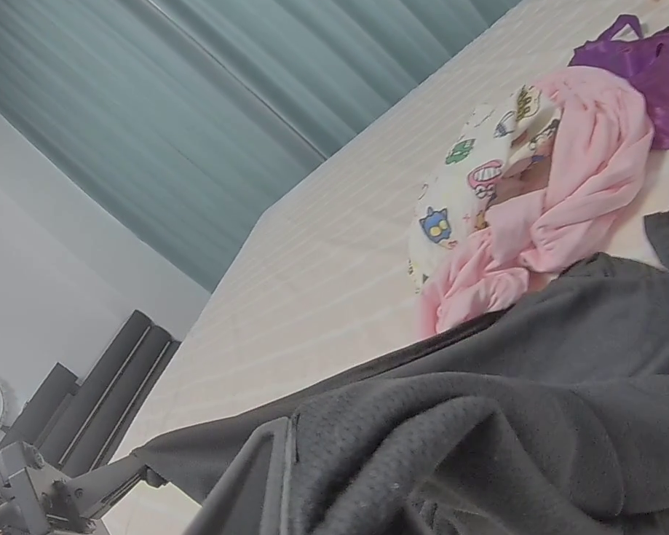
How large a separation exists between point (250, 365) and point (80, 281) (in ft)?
7.737

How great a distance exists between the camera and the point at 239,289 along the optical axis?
46.46 inches

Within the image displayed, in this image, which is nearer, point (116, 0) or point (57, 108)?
point (116, 0)

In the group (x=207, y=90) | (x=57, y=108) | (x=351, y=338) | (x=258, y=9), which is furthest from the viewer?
(x=57, y=108)

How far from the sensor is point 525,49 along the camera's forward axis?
0.697m

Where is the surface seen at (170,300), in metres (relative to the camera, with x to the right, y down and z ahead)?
(-1.256, 0.270, 2.748)

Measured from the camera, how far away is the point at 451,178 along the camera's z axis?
415 mm

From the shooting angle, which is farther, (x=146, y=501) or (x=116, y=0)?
(x=116, y=0)

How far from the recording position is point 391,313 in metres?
0.508

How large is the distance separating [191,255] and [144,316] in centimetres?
57.8

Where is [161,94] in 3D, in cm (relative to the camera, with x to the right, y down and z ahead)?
(-93.9, -94.2, 179.6)

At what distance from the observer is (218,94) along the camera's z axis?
68.60 inches

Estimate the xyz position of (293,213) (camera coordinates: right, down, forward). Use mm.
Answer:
(-147, -191, 1333)

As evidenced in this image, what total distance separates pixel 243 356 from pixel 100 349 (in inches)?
87.70

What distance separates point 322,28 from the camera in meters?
1.422

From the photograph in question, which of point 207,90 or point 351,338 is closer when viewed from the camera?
point 351,338

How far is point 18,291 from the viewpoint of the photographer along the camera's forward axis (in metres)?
2.107

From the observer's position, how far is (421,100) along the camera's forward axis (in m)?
1.061

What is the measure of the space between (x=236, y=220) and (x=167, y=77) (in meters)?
0.982

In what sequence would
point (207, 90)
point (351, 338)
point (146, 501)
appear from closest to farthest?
1. point (351, 338)
2. point (146, 501)
3. point (207, 90)

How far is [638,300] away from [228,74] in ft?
6.112

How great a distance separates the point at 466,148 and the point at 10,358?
2.870m

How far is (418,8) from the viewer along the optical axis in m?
1.296
